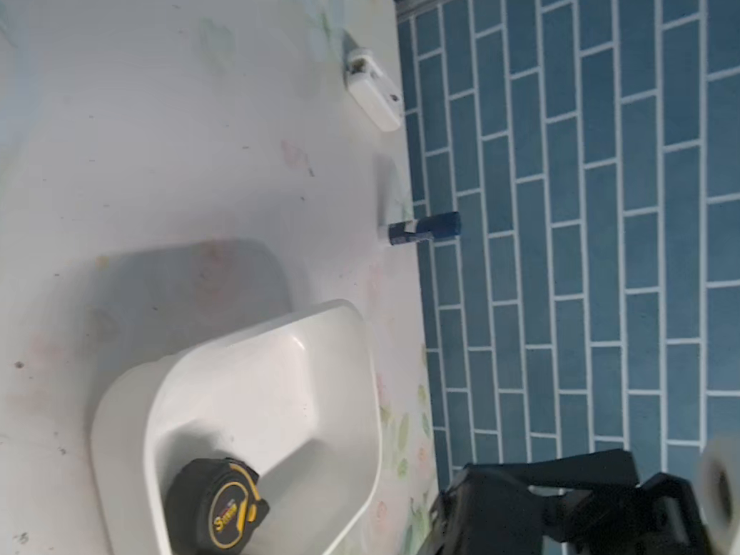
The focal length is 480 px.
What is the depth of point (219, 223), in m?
0.349
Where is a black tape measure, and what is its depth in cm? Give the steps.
Pixel: (214, 505)
Edge pixels: (173, 481), (249, 537)
Size in the image = sqrt((249 - 173)^2 + (537 - 481)^2) = 94 px
Physical size: about 6.2 cm
Distance from the camera = focal length * physical size / size in the image = 480 * 6.2 / 94 = 31.7 cm
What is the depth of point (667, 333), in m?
0.604
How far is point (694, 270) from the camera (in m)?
0.578
